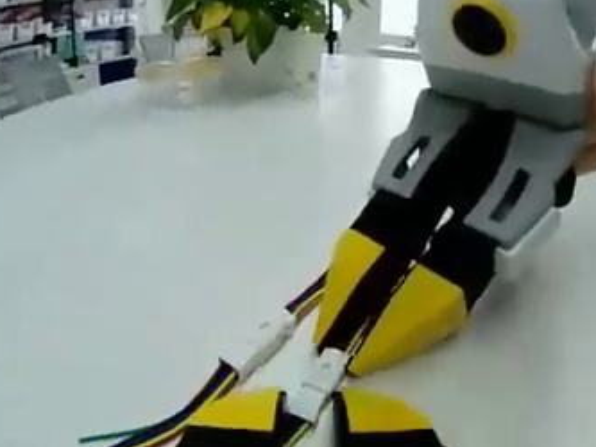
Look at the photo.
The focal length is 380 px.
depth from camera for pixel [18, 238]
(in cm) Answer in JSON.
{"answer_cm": 22.5}
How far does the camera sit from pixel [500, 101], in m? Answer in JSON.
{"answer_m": 0.144}
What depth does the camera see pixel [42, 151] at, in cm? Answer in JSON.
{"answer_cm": 41.9}
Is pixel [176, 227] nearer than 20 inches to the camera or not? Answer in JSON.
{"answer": true}
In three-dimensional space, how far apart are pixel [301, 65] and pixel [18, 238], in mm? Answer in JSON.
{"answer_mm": 544}
